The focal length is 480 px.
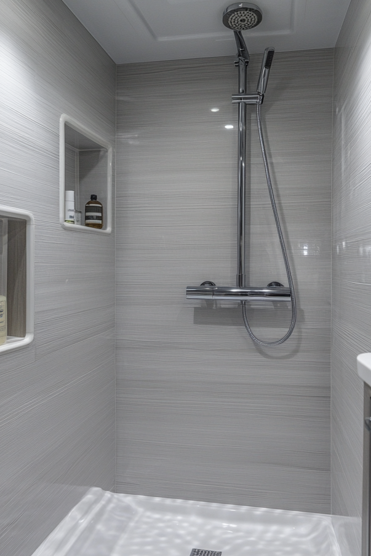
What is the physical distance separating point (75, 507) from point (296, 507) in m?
0.94

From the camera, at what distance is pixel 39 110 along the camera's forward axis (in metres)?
1.51

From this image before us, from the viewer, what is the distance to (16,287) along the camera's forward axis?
1457 millimetres

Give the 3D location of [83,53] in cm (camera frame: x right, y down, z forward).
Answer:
(-40, -87, 185)

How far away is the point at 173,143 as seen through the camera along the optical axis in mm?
2163

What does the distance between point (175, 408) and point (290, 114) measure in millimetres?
1400

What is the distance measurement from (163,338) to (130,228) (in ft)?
1.74

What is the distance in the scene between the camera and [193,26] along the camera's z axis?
1.85 m

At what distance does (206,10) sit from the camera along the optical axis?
1.73 m

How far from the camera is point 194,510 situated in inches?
80.5

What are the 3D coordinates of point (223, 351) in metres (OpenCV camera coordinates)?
(0.17, 0.33, 2.13)

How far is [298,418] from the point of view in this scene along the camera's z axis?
207 centimetres

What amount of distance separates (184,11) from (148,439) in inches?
70.6

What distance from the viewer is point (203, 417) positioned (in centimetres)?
215

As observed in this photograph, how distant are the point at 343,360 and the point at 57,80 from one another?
1.41m

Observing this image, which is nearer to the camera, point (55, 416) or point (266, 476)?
point (55, 416)

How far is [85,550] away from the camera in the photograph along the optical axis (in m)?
1.69

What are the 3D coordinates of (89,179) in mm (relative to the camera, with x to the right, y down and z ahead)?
(-421, -435, 2095)

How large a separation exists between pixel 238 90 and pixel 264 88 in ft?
0.44

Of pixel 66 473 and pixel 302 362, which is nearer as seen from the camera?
pixel 66 473

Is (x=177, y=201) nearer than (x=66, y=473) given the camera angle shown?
No
